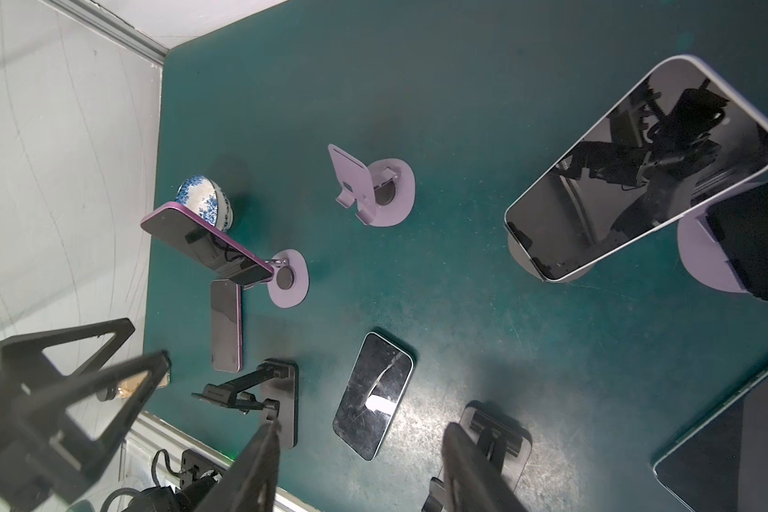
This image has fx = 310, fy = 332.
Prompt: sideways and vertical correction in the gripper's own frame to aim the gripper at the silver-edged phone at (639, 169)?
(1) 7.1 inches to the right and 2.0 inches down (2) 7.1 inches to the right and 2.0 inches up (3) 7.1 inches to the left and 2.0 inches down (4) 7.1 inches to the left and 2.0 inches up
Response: 2

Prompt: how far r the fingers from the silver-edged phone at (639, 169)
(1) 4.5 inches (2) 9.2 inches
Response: 2

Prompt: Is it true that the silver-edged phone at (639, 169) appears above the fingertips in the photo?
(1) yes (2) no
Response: 1

